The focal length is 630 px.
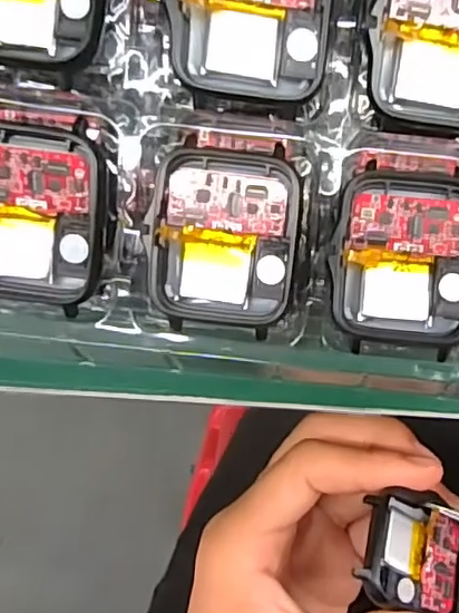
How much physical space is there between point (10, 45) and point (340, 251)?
0.092 metres

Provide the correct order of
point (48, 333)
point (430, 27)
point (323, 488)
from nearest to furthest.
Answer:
point (430, 27) < point (48, 333) < point (323, 488)

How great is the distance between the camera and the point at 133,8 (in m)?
0.167

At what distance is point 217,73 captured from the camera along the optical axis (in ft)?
0.525

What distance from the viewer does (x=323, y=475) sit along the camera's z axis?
20.0cm

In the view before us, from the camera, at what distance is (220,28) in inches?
6.28

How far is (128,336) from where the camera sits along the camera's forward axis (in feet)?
0.547

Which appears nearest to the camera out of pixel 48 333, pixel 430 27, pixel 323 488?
pixel 430 27

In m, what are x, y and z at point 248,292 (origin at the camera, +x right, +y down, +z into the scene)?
(0.006, -0.003, 0.165)

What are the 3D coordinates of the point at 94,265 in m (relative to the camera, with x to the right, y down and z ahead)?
(-0.033, -0.010, 0.168)

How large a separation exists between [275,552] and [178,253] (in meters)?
0.107

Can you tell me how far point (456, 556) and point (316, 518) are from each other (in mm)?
56

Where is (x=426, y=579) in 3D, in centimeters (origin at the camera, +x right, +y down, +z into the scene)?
(6.3, 8.7, 19.0)

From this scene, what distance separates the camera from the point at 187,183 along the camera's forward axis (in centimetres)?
16.4

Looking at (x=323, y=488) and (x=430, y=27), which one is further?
(x=323, y=488)

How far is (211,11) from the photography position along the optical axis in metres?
0.159

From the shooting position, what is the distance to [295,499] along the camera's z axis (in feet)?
0.666

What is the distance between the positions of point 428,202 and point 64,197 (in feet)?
0.303

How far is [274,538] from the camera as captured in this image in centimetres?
20.6

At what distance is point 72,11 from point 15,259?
61mm

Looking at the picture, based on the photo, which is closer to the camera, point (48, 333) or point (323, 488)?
point (48, 333)

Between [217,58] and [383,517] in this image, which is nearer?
[217,58]
